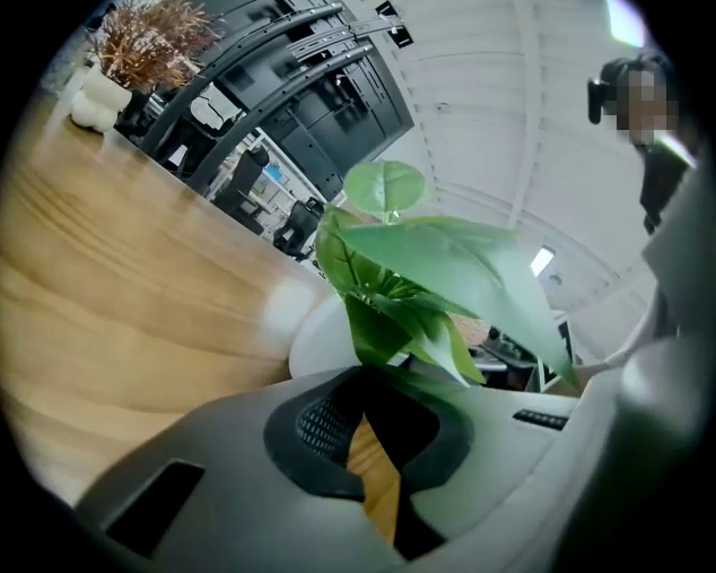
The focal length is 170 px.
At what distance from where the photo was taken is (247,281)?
21.4cm

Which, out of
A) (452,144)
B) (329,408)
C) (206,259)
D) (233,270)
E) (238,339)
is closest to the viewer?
(329,408)

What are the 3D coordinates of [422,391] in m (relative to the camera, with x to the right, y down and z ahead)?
(0.030, 0.050, 0.070)

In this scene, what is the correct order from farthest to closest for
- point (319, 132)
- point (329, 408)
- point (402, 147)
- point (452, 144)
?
point (402, 147) > point (452, 144) > point (319, 132) > point (329, 408)

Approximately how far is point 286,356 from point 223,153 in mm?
588

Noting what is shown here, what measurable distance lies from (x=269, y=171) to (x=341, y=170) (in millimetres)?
2596

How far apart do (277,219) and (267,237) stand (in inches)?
15.29

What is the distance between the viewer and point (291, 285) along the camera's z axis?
0.338 metres

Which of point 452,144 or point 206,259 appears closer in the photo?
point 206,259

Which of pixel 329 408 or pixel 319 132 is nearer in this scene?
pixel 329 408

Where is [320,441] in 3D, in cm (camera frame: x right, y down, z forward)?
(-1.8, 7.2, 6.2)

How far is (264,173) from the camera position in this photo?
2.343m

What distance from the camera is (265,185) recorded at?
2.650 m

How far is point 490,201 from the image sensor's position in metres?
2.188

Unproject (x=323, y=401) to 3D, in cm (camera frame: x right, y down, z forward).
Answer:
(-1.6, 5.2, 6.8)

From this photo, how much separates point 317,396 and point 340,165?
32.57 inches

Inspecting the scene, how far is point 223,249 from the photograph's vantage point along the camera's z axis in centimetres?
22.2

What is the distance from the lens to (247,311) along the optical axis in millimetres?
168

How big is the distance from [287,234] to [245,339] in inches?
91.16

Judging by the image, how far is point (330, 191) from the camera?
692 millimetres

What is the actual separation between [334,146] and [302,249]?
182.9cm

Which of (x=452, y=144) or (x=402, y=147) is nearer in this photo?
(x=452, y=144)

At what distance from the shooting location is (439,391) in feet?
0.223
